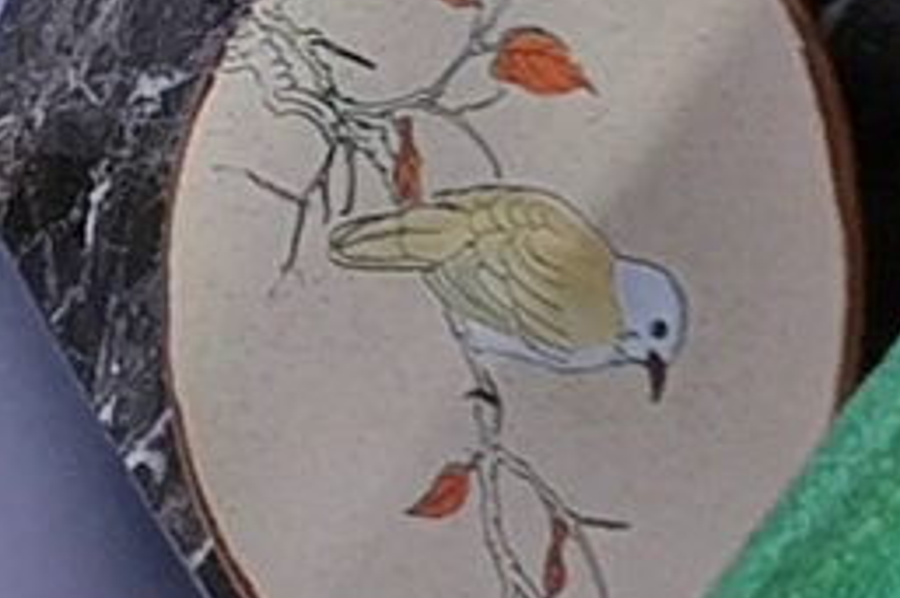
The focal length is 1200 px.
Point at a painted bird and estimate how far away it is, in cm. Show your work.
Location: (520, 271)
Edge pixels: (470, 352), (569, 203)
Apparent size = sqrt((569 - 470)^2 + (352 - 203)^2) = 179 px
Physical size ≈ 4.1 cm
Depth = focal length * physical size / apparent size = 1200 * 4.1 / 179 = 27.5 cm
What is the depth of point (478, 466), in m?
0.265
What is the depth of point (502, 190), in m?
0.267
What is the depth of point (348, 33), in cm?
29.6
